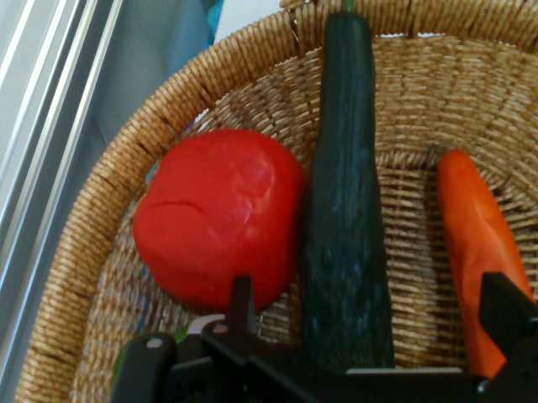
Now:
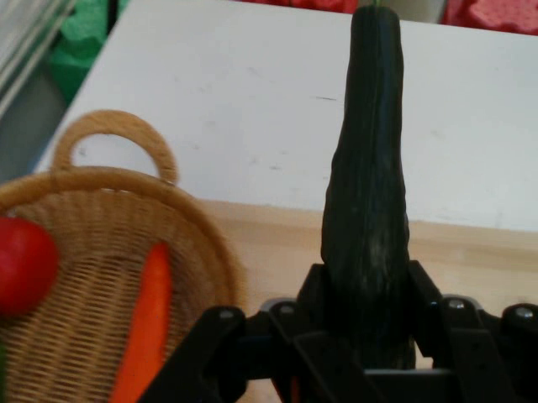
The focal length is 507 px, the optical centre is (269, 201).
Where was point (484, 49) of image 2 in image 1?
out of view
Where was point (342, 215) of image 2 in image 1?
moved
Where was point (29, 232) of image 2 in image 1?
[271, 137]
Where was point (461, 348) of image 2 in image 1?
on the gripper
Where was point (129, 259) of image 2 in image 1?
[431, 166]
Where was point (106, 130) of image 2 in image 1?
out of view
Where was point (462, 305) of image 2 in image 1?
on the gripper
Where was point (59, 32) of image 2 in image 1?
out of view
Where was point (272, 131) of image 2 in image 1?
out of view
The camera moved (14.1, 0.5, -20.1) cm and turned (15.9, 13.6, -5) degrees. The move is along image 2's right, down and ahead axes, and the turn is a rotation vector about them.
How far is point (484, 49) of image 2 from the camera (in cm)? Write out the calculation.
Same point in image 1: out of view, so can't triangulate
Depth: about 66.0 cm
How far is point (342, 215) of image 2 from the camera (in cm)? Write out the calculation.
Same point in image 1: it moved, so can't triangulate
Depth: about 17.0 cm
